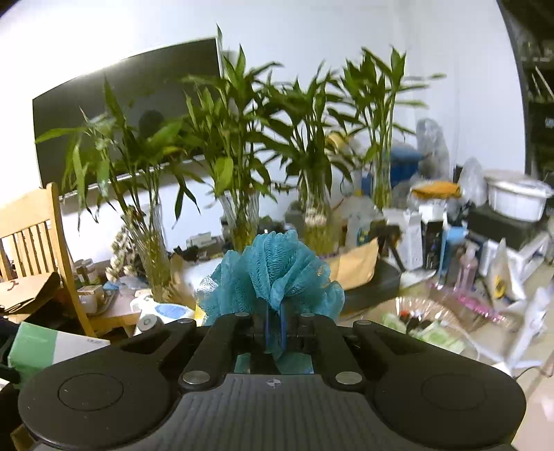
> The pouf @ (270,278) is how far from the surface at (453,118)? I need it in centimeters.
146.8 cm
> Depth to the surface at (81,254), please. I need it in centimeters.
104.4 cm
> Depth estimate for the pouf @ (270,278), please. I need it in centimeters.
13.3 cm
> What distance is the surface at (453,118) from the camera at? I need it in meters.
1.021 m
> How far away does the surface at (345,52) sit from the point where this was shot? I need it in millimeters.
1021 mm
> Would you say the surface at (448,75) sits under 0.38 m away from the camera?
Nope
